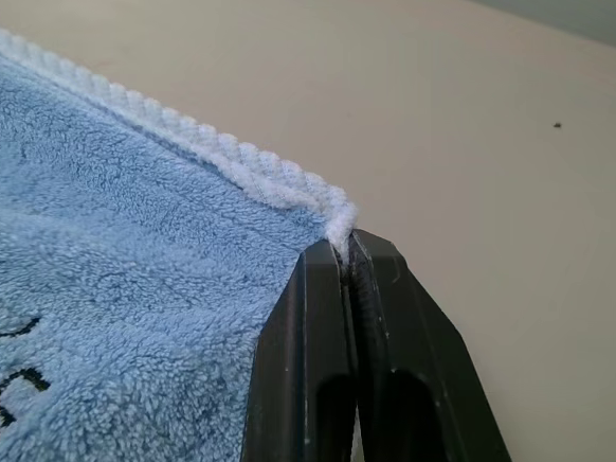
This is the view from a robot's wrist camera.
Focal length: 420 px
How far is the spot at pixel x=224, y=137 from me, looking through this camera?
12 centimetres
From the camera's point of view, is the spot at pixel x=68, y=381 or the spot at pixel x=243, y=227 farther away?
The spot at pixel x=243, y=227
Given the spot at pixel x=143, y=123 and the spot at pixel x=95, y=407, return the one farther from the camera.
The spot at pixel x=143, y=123
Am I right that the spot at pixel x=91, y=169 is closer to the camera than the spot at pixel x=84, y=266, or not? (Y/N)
N
